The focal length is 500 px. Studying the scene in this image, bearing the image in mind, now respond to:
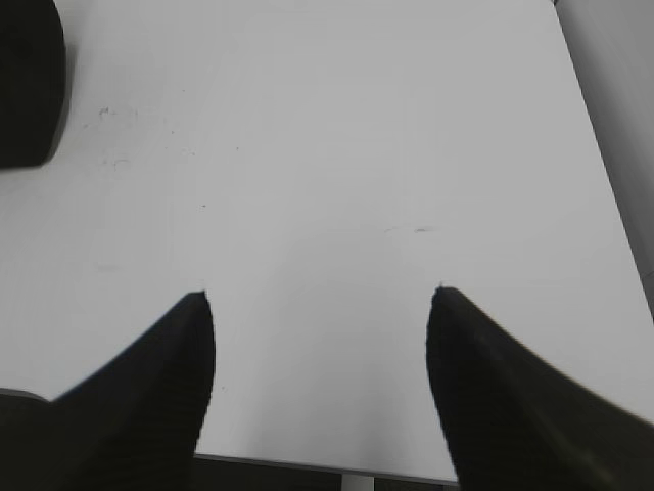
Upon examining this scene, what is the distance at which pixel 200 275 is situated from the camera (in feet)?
1.116

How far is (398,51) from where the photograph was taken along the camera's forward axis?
1.554 feet

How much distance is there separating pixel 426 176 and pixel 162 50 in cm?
26.1

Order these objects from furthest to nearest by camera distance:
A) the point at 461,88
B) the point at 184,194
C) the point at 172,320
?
1. the point at 461,88
2. the point at 184,194
3. the point at 172,320

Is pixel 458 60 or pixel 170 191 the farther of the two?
pixel 458 60

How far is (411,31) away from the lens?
1.612 ft

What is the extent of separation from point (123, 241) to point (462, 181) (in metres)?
0.256

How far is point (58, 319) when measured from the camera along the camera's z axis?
1.040 feet

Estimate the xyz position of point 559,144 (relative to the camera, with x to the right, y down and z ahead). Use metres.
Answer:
(0.190, -0.068, 0.418)

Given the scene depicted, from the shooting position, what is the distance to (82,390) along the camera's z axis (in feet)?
0.257

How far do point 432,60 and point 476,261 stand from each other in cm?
21.1

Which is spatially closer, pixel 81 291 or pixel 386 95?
pixel 81 291

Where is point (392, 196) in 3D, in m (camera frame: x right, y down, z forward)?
(0.049, -0.023, 0.385)

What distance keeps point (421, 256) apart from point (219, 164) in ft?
0.558

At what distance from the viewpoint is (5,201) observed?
358mm

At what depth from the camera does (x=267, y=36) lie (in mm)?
473

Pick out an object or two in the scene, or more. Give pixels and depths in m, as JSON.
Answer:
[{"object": "bag", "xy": [25, 82], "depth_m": 0.350}]

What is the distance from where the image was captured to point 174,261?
344mm
